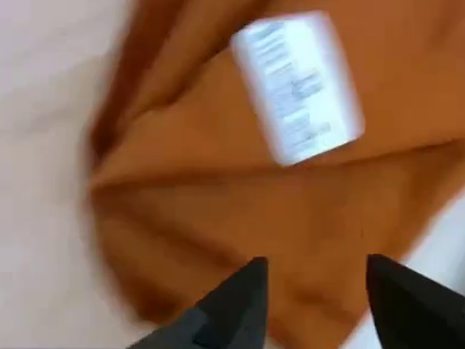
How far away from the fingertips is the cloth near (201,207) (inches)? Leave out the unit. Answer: 2.3
